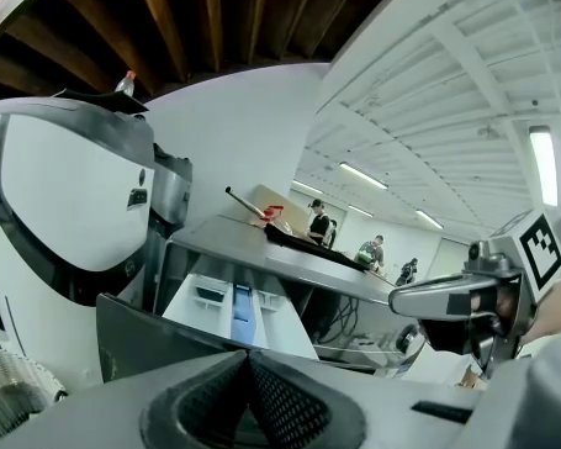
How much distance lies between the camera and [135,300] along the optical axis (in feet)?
1.676

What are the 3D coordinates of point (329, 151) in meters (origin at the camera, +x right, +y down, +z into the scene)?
(0.959, -1.415, 3.604)

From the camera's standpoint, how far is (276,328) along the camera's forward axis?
191 mm

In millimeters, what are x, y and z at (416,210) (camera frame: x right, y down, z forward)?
(3578, -482, 4608)

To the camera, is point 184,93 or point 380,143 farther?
point 380,143

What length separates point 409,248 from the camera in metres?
4.832

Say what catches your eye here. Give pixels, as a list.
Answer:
- drawer [242, 311]

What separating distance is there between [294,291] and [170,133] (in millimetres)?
1667

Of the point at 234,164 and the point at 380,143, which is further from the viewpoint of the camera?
the point at 380,143

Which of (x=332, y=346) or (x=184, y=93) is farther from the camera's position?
(x=184, y=93)

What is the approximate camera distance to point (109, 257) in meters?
0.349

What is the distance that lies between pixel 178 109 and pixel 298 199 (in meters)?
3.876

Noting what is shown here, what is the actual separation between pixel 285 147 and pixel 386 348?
169.4 cm

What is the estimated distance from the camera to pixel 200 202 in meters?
1.507

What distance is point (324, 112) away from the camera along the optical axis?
8.268 feet

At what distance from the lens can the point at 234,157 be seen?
1546mm

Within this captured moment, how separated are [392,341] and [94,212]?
67.4 centimetres

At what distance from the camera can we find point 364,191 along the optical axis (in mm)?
4879
